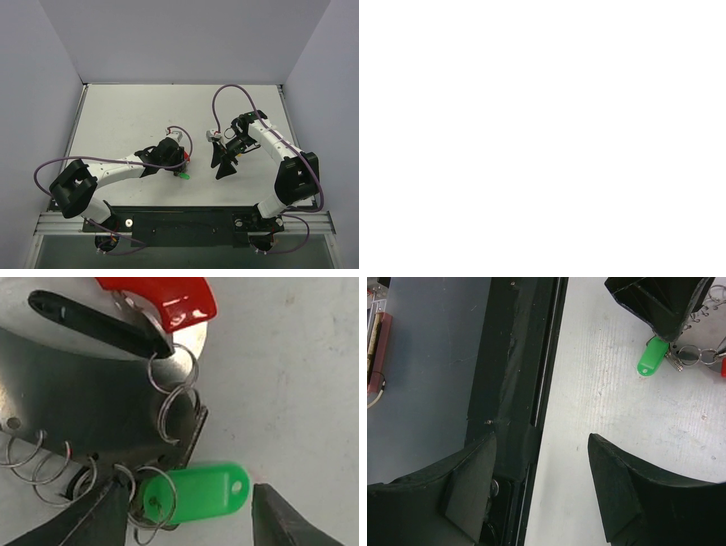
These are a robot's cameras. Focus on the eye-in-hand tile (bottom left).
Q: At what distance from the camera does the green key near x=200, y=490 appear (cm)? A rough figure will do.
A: 20 cm.
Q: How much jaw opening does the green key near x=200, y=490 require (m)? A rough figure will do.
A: 0.02 m.
